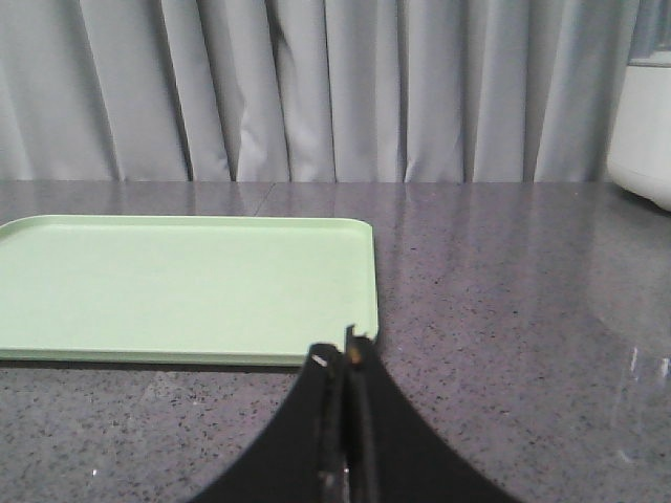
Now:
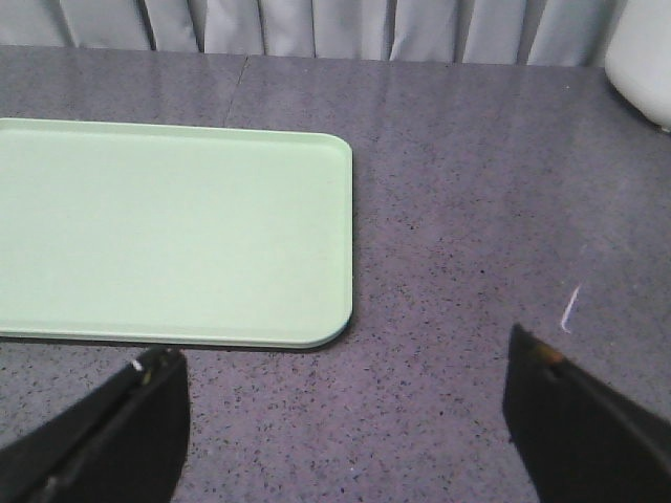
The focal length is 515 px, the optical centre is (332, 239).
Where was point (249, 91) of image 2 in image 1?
[275, 201]
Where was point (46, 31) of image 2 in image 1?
[98, 168]
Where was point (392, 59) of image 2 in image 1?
[407, 181]
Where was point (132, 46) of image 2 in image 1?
[172, 178]
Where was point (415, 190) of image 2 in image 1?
[437, 258]
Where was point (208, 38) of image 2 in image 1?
[240, 168]
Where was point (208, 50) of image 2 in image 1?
[239, 179]
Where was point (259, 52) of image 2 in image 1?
[285, 180]
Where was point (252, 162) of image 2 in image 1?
[276, 241]
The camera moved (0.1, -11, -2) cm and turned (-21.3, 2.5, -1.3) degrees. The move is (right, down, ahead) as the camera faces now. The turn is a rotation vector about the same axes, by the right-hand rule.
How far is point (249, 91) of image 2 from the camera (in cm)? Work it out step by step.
In image 1: (275, 201)
Lens distortion: small
With the camera's turn undone = (275, 201) rotated by (21.3, -2.5, 1.3) degrees = (248, -10)
Disparity in y = -10 - 91 = -101 px
Pixels from centre = -10 - 239 = -249 px
Depth = (focal length * move down - pixels from centre * move ahead) / disparity = (515 * (-11) - (-249) * (-2)) / (-101) = (-5665 - 498) / (-101) = -6163 / (-101) = 61.0 cm
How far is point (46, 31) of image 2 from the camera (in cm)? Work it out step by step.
In image 1: (98, 168)
Lens distortion: small
With the camera's turn undone = (98, 168) rotated by (21.3, -2.5, 1.3) degrees = (40, -60)
Disparity in y = -60 - 31 = -91 px
Pixels from centre = -60 - 239 = -299 px
Depth = (focal length * move down - pixels from centre * move ahead) / disparity = (515 * (-11) - (-299) * (-2)) / (-91) = (-5665 - 598) / (-91) = -6263 / (-91) = 68.8 cm
